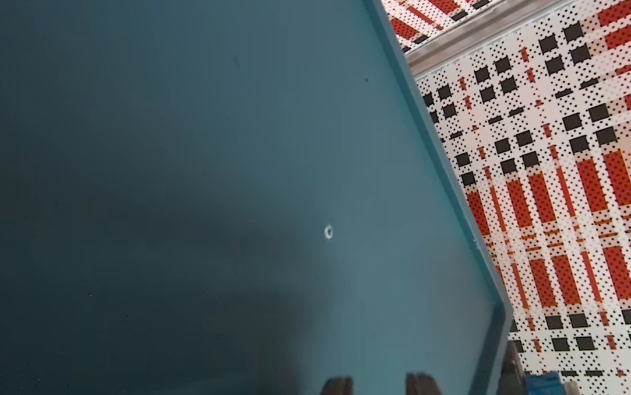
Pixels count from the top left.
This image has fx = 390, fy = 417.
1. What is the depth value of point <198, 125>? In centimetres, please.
About 9.4 centimetres
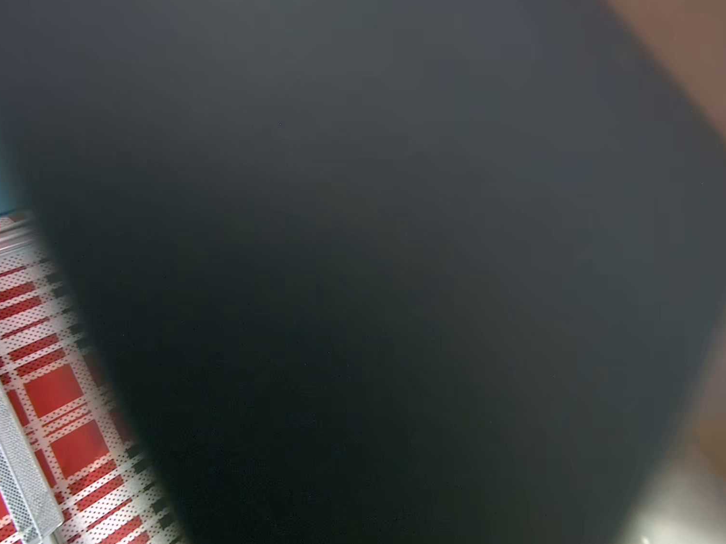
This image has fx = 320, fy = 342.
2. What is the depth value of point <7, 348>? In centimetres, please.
About 59.9 centimetres
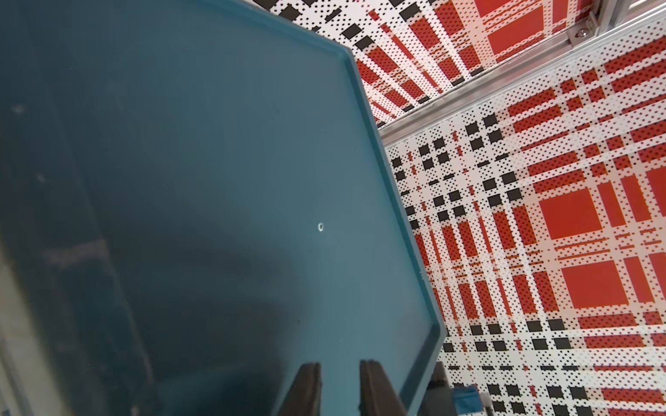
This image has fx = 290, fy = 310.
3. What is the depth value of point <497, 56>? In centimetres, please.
About 48.6 centimetres
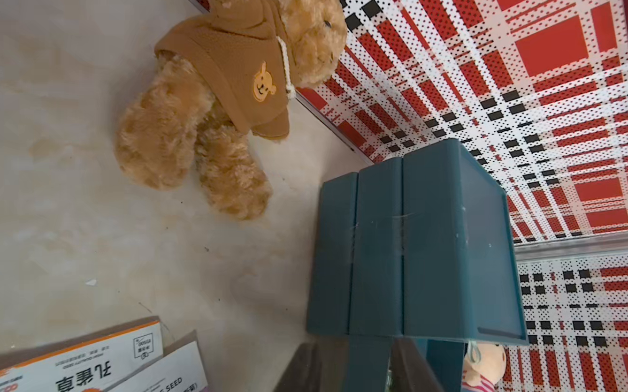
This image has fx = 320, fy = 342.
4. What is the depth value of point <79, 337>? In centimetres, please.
About 28.3 centimetres
